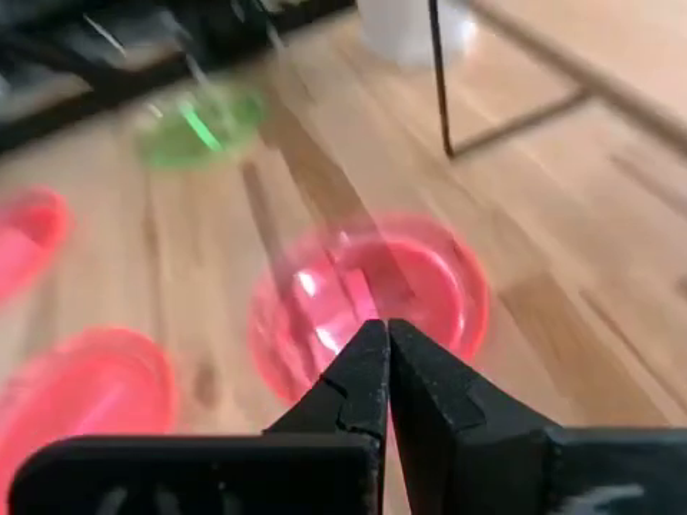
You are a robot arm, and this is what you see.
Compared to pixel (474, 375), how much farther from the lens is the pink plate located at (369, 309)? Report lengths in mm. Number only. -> 239
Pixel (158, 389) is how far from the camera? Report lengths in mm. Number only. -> 315
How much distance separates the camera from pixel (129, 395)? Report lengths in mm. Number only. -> 317
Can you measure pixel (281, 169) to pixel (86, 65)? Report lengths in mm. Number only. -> 323
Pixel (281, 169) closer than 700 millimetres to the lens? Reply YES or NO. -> YES
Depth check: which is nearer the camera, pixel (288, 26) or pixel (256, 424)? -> pixel (256, 424)
